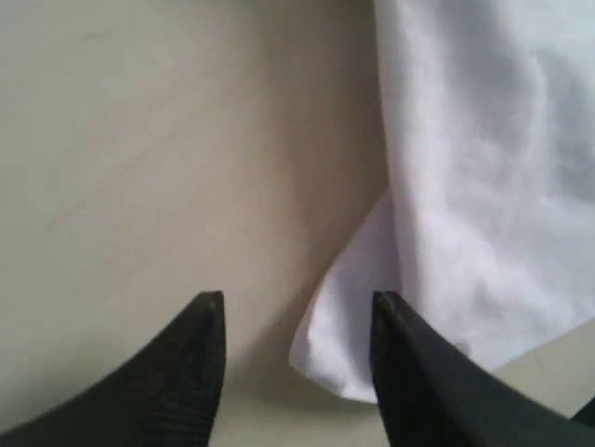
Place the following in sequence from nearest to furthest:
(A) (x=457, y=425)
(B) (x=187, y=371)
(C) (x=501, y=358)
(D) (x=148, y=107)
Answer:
(A) (x=457, y=425) < (B) (x=187, y=371) < (D) (x=148, y=107) < (C) (x=501, y=358)

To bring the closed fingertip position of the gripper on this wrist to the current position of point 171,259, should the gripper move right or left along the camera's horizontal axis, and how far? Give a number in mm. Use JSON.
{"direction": "left", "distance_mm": 40}

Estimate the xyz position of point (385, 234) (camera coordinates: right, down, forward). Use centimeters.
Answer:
(3.0, 1.1, 15.5)

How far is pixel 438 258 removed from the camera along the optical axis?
0.479 ft

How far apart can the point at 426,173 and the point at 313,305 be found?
56mm

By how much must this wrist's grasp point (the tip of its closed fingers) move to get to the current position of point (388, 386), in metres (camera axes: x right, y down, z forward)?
(0.019, 0.010, -0.016)

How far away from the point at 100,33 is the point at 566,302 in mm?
186

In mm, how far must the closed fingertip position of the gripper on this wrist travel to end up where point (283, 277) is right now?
34

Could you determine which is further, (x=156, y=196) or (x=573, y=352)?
(x=573, y=352)

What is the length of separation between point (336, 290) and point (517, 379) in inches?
3.55

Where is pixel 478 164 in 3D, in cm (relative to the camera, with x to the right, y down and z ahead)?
(6.0, -1.3, 15.1)

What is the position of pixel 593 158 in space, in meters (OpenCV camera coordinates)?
(0.107, -0.016, 0.167)

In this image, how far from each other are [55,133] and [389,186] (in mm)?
105

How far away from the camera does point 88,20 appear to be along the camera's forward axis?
12.8cm

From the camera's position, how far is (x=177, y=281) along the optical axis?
143 millimetres

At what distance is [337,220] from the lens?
0.155 metres

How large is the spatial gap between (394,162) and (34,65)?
10.5 centimetres

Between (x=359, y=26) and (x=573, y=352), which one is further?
(x=573, y=352)

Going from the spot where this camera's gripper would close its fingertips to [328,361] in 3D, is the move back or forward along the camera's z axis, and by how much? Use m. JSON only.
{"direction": "forward", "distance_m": 0.029}

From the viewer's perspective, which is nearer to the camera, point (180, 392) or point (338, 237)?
point (180, 392)

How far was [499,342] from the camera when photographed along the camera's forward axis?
0.168 m

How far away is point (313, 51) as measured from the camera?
0.479 feet

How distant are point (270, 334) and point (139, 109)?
0.083 metres

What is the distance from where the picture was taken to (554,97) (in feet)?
0.502

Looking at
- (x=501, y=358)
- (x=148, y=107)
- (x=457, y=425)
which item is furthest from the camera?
(x=501, y=358)

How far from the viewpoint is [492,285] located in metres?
0.161

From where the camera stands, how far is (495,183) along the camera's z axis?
0.156 m
